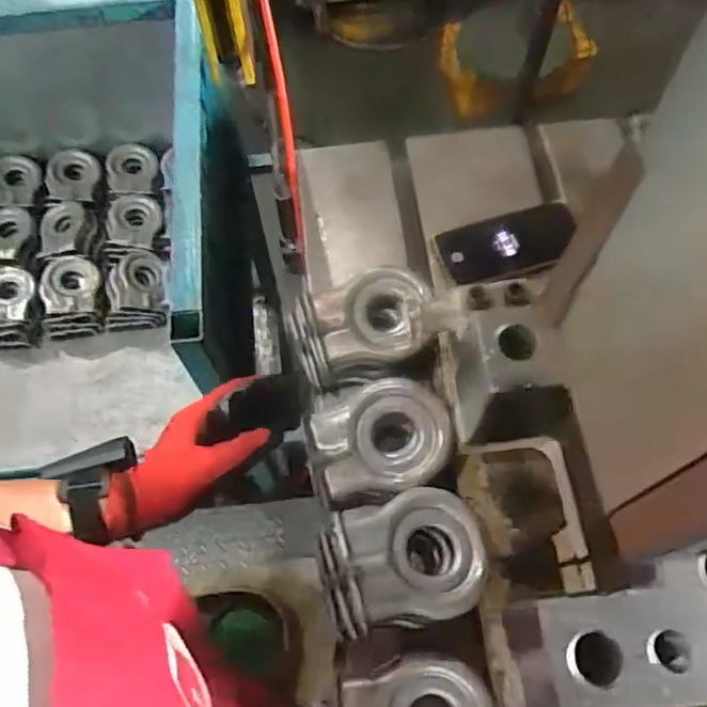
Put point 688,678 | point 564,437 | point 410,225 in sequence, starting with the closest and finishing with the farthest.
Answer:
1. point 688,678
2. point 564,437
3. point 410,225

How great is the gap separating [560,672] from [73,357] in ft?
3.166

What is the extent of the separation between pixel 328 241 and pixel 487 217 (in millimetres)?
183

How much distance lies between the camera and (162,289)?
107.6 centimetres

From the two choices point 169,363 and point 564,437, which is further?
point 169,363

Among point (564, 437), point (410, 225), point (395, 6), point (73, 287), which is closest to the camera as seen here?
point (564, 437)

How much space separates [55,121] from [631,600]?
113.5 centimetres

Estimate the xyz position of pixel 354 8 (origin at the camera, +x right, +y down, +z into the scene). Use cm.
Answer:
(0.2, -118.6, 218.6)

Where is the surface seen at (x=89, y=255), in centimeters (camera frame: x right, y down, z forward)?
(-46.0, -17.0, 110.9)

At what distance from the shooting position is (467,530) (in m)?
0.495

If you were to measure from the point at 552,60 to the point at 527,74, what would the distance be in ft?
0.417

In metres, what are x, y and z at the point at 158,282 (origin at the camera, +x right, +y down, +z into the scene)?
(-0.330, -0.120, 1.078)

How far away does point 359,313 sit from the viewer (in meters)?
0.604

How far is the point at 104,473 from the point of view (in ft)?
1.504

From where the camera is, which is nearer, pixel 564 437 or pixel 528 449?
pixel 564 437

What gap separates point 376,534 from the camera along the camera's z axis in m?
0.488

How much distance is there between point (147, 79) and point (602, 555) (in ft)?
3.160

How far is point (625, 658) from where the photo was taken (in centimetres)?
33.2

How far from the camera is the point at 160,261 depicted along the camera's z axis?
3.585 feet

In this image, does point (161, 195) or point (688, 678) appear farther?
point (161, 195)

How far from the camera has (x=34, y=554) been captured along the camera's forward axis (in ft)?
0.908

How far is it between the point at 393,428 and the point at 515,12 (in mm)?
1841

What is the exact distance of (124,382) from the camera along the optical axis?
1089mm
